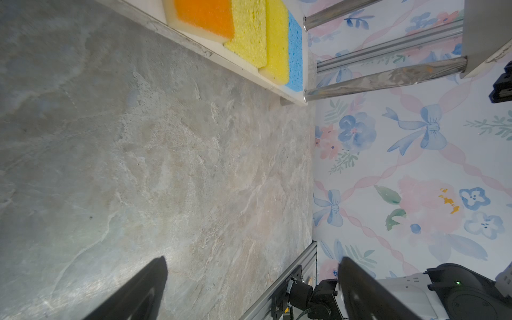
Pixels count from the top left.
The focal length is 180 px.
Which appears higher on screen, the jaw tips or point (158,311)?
The jaw tips.
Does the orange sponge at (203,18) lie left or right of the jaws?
Left.
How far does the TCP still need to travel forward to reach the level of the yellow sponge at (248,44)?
Around 0.202 m.
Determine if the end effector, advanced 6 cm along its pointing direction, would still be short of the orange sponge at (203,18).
Yes.
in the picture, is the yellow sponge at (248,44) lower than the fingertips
No.
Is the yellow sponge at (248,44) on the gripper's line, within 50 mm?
No.
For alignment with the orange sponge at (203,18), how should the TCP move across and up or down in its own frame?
0.042 m to the left / 0.126 m up.
